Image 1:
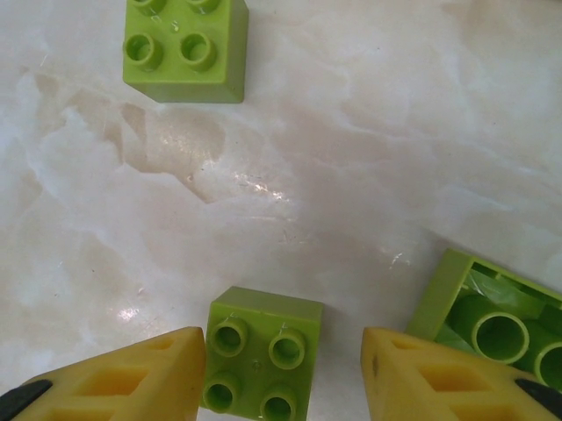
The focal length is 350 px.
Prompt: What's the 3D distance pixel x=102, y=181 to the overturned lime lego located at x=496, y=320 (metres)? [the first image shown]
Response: Roughly 0.132 metres

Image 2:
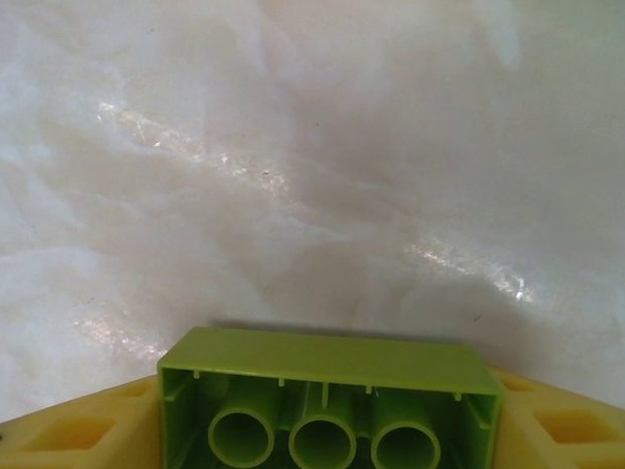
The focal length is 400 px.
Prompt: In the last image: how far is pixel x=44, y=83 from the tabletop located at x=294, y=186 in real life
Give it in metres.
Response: Roughly 0.063 metres

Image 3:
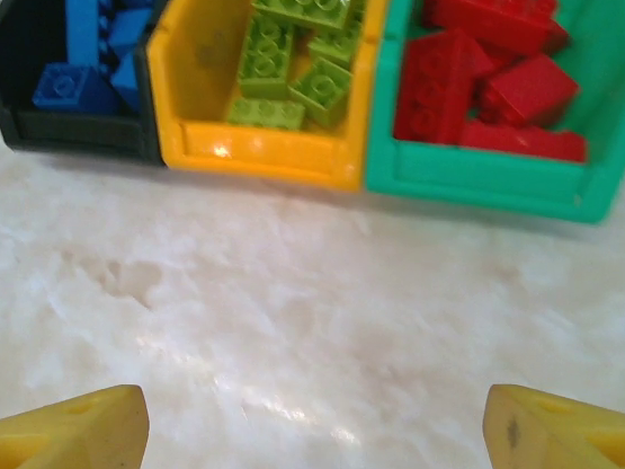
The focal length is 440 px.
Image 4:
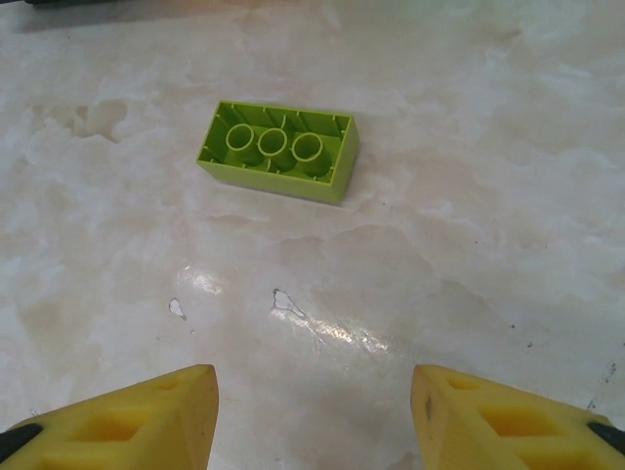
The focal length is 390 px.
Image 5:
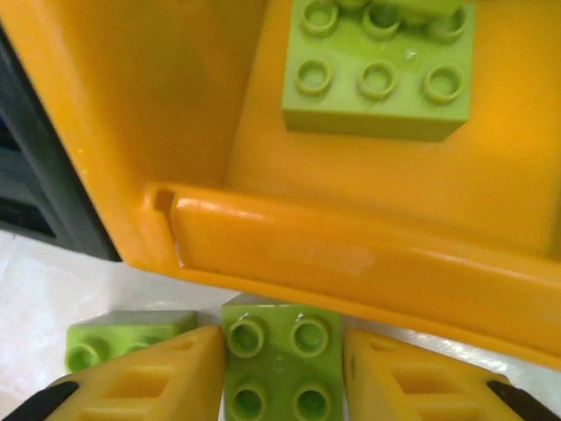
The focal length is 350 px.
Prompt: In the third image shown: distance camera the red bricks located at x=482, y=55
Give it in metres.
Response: Roughly 0.258 metres

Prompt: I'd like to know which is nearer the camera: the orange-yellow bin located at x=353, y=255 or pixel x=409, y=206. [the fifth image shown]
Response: The orange-yellow bin located at x=353, y=255

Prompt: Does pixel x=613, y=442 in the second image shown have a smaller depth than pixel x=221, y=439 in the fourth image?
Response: Yes

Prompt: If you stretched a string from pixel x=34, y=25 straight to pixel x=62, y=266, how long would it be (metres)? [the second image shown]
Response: Roughly 0.056 metres

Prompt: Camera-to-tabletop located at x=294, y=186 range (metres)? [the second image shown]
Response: Roughly 0.091 metres

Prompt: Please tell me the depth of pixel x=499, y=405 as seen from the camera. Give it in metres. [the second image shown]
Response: Roughly 0.070 metres

